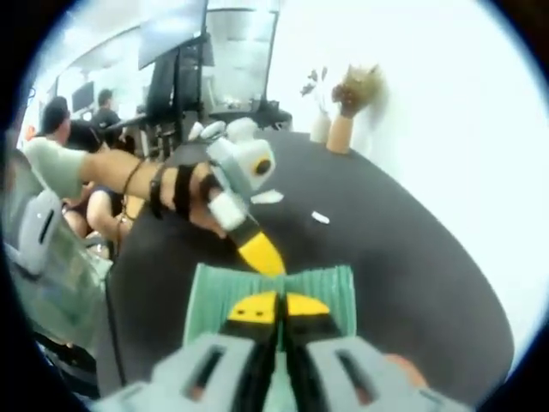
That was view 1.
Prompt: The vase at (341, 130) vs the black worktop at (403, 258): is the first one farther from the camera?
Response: Yes.

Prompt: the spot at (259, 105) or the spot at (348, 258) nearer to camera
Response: The spot at (348, 258) is in front.

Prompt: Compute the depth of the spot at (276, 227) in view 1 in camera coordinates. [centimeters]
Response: Roughly 26.8 centimetres.

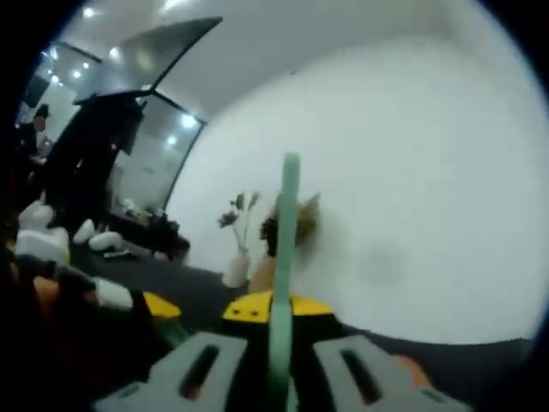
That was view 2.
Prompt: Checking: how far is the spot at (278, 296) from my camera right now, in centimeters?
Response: 8.5 centimetres or so.

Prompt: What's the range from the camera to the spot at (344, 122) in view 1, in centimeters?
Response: Roughly 54.5 centimetres.

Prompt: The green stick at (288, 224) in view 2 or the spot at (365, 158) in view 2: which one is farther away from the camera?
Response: The spot at (365, 158) in view 2 is further away.

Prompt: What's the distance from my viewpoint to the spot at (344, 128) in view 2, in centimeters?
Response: 68.0 centimetres or so.

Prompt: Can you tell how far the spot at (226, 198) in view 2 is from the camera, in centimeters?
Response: The camera is 107.2 centimetres from the spot at (226, 198) in view 2.

